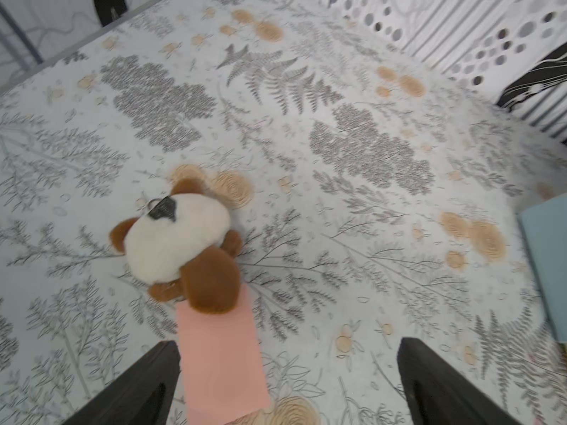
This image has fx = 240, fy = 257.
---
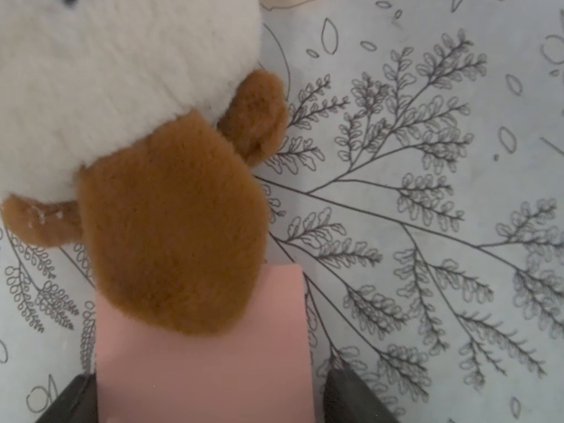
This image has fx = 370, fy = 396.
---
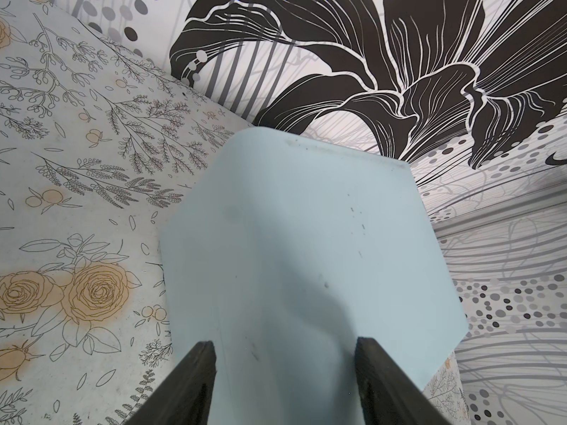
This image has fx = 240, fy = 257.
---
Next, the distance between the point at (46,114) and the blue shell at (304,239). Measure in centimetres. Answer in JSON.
{"answer_cm": 24.3}

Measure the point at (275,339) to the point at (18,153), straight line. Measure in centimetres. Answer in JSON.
{"answer_cm": 23.2}

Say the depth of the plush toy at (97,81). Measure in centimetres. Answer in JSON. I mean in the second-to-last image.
{"answer_cm": 6.5}

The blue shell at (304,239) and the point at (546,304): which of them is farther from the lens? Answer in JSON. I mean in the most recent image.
{"answer": "point at (546,304)"}

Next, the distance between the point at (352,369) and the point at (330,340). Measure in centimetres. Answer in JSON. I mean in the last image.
{"answer_cm": 1.4}

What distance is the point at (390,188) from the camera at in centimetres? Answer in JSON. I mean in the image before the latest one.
{"answer_cm": 11.1}

